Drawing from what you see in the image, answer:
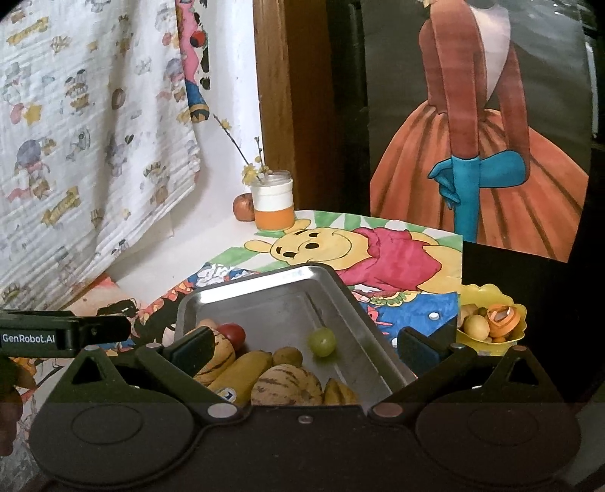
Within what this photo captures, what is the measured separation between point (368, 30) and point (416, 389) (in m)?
0.776

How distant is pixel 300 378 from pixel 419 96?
2.167 feet

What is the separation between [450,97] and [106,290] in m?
0.799

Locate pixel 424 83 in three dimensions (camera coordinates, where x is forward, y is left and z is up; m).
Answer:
(0.531, -0.281, 0.421)

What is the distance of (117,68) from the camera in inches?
11.44

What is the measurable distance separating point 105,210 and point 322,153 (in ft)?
1.669

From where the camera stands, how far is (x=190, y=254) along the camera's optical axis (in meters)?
0.482

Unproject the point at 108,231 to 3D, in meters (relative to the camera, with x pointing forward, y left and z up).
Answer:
(0.369, 0.314, 0.047)

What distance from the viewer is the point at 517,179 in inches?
20.28

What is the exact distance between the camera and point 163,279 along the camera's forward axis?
0.413 meters

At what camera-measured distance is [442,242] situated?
44.9 cm

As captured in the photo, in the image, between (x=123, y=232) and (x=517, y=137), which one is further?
(x=517, y=137)

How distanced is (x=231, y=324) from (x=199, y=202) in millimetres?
362

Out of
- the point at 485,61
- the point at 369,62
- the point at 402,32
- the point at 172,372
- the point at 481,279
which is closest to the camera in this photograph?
the point at 172,372

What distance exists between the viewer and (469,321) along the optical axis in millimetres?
510

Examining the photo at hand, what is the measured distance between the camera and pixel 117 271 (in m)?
0.412

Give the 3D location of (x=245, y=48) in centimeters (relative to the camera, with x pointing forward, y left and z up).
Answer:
(49.1, 13.4, 47.5)

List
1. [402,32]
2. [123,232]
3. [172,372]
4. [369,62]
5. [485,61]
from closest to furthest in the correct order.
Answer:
[172,372] < [123,232] < [485,61] < [402,32] < [369,62]

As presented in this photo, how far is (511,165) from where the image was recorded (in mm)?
508

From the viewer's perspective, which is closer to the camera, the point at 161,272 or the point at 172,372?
the point at 172,372

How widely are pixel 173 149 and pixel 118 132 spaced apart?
110mm

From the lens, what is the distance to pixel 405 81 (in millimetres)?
553
